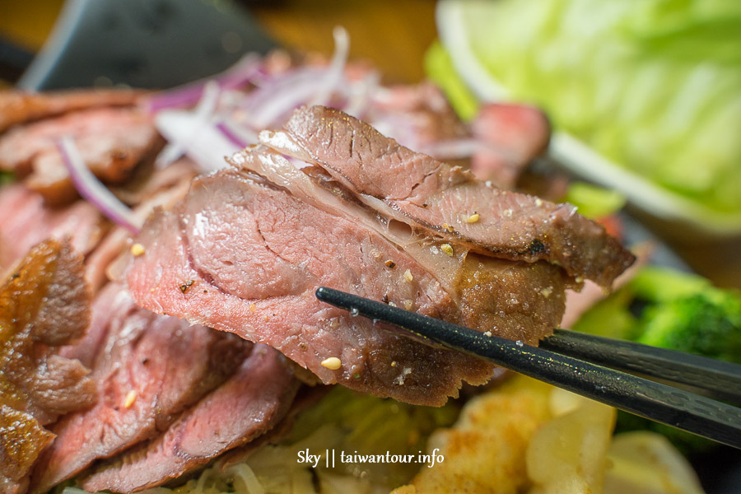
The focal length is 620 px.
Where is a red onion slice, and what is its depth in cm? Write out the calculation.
Pixel: (95, 188)
Opposite edges: (57, 142), (135, 234)
Size in pixels = √((135 − 57)² + (234 − 142)²) = 121 px
Physical size ≈ 2.4 cm
Distance = focal length × physical size / size in pixels = 620 × 2.4 / 121 = 12.3 cm
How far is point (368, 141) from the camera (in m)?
0.09
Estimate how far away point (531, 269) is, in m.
0.09
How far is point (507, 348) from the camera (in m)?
0.08
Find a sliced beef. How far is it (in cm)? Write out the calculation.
Pixel: (308, 249)
Opposite edges: (137, 240), (552, 328)
Size in pixels = √((552 − 137)² + (328 − 240)²) = 424 px
Physical size ≈ 5.9 cm
Distance = focal length × physical size / size in pixels = 620 × 5.9 / 424 = 8.6 cm
